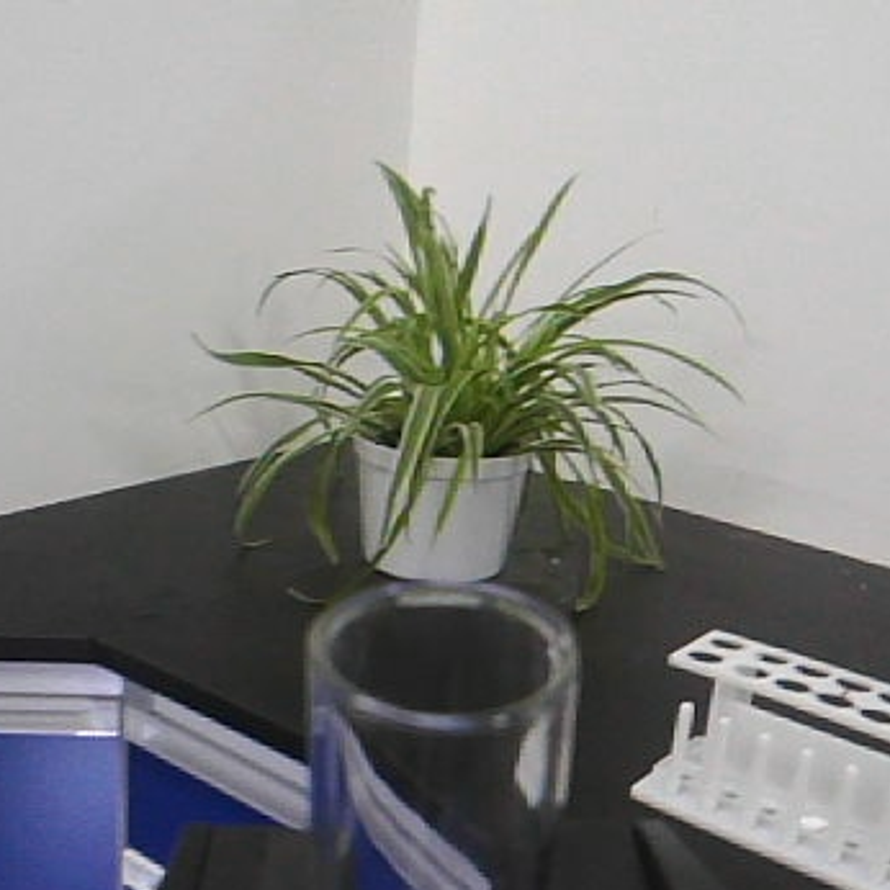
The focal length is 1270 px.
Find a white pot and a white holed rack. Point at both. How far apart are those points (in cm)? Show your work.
White pot: at (464, 551), depth ≈ 117.8 cm
White holed rack: at (860, 816), depth ≈ 80.3 cm
Gap across the image ≈ 29.2 cm
Depth gap = 117.8 − 80.3 = 37.5 cm
Total distance = √(gap across the image² + depth gap²) = √(29.2² + 37.5²) = 47.5 cm
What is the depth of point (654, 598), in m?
1.203
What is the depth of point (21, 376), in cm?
123.1
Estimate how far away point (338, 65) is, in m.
1.463
